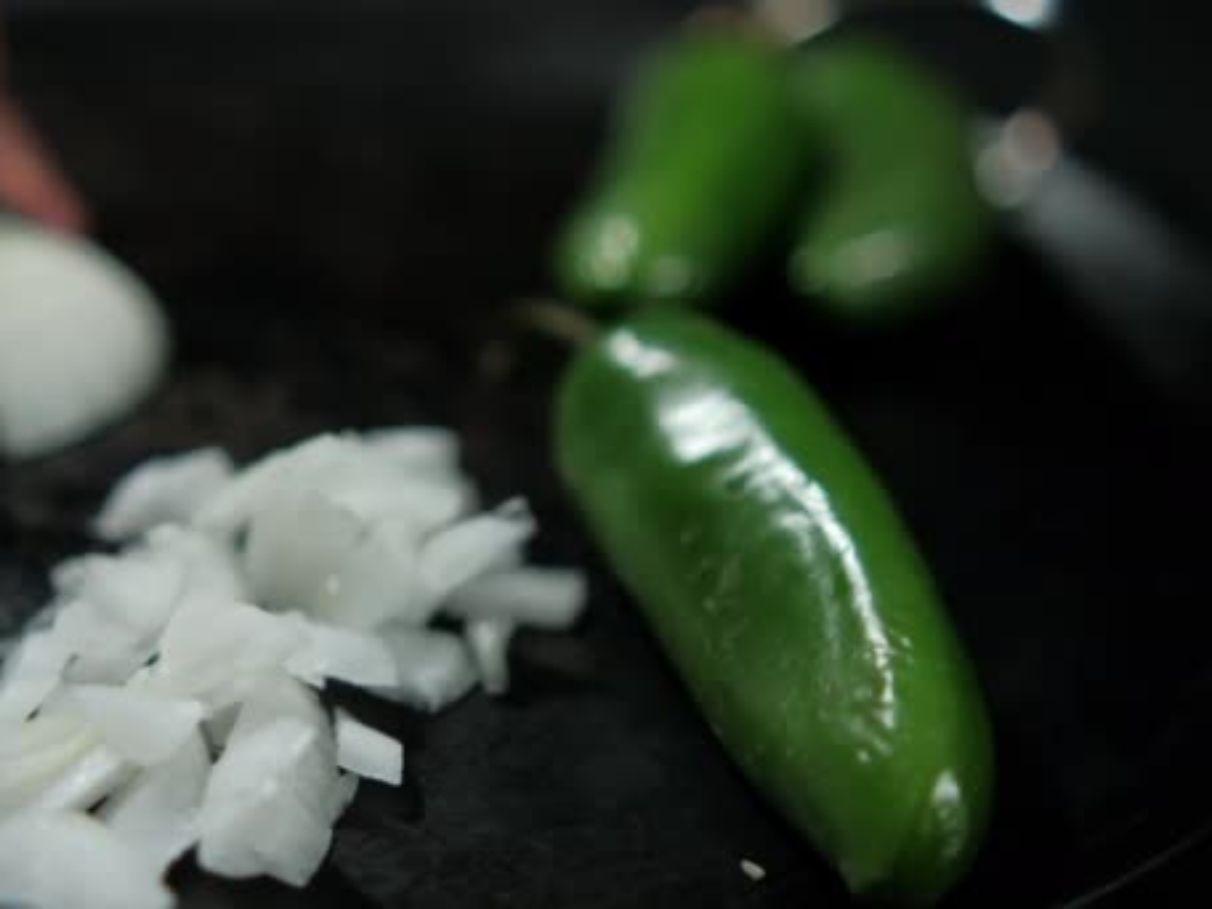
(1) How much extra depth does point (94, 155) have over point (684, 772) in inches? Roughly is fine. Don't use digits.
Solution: four inches
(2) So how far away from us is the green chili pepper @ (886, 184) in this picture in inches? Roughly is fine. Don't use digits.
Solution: thirteen inches
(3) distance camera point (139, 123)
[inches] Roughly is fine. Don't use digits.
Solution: fifteen inches
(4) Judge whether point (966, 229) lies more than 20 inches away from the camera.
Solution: no
